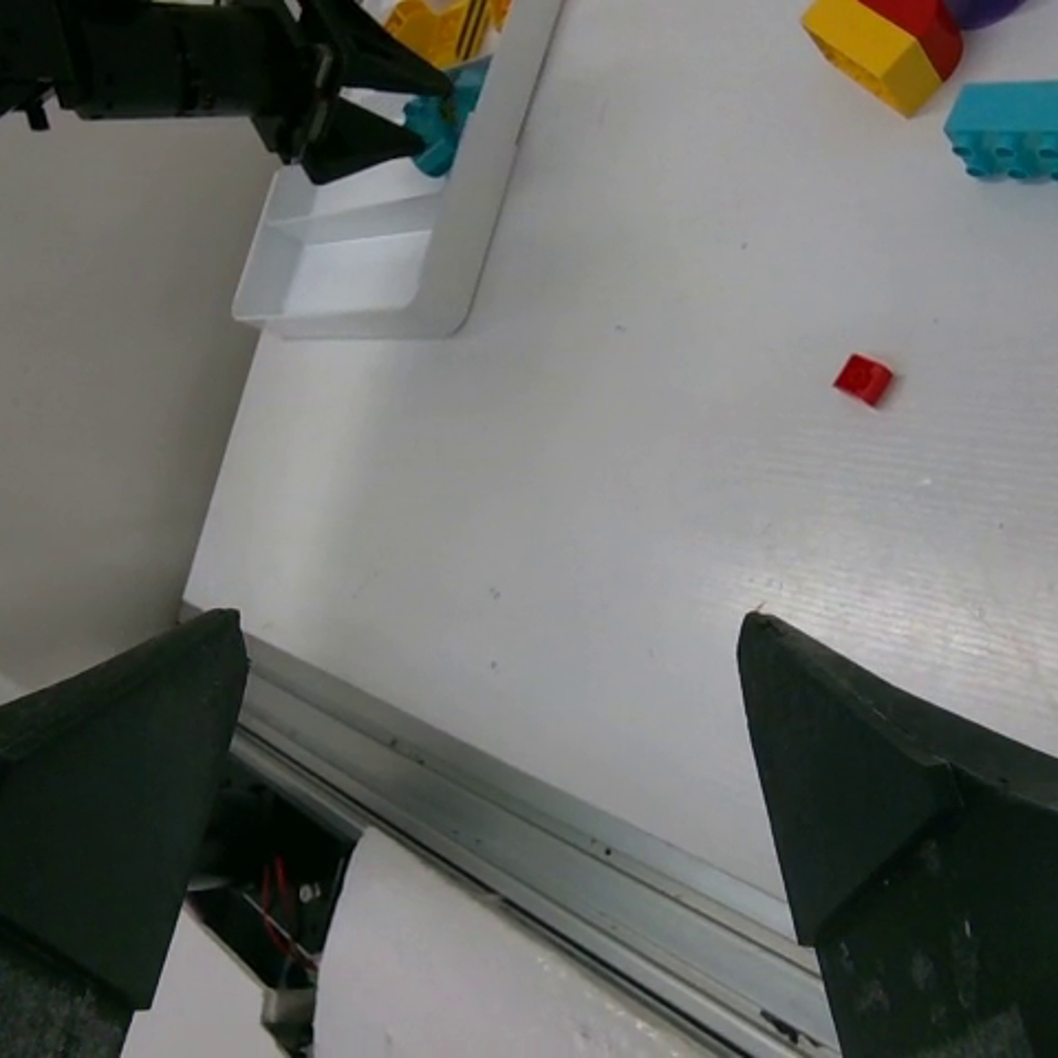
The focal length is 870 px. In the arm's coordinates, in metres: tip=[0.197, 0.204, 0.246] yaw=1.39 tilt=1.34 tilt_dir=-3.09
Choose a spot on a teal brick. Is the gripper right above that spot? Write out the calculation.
Teal brick: at (1023, 131)
Where the gripper would land: (977, 749)
Offset right in the picture ~ 0.067 m
Offset up in the picture ~ 0.206 m
Picture right, in the arm's axes = (cos(yaw), sin(yaw)) = (cos(1.39), sin(1.39)) = (0.180, 0.984)
Picture up, in the arm's axes = (-sin(yaw), cos(yaw)) = (-0.984, 0.180)
Move = offset right * picture right + offset up * picture up = 0.067 * (0.180, 0.984) + 0.206 * (-0.984, 0.180) = (-0.191, 0.103) m
New position = tip + move = (0.197, 0.204) + (-0.191, 0.103) = (0.006, 0.307) m
Length of the move = sqrt((-0.191)**2 + 0.103**2) = 0.217 m
Lined up (within 0.02 m)? 0.217 >= 0.02, so no
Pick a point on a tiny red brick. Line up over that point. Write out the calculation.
Tiny red brick: at (862, 375)
Where the gripper would land: (977, 749)
Offset right in the picture ~ -0.012 m
Offset up in the picture ~ 0.148 m
Picture right, in the arm's axes = (cos(yaw), sin(yaw)) = (cos(1.39), sin(1.39)) = (0.180, 0.984)
Picture up, in the arm's axes = (-sin(yaw), cos(yaw)) = (-0.984, 0.180)
Move = offset right * picture right + offset up * picture up = -0.012 * (0.180, 0.984) + 0.148 * (-0.984, 0.180) = (-0.148, 0.015) m
New position = tip + move = (0.197, 0.204) + (-0.148, 0.015) = (0.049, 0.219) m
Length of the move = sqrt((-0.148)**2 + 0.015**2) = 0.149 m
Lined up already (within 0.02 m)? 0.149 >= 0.02, so no
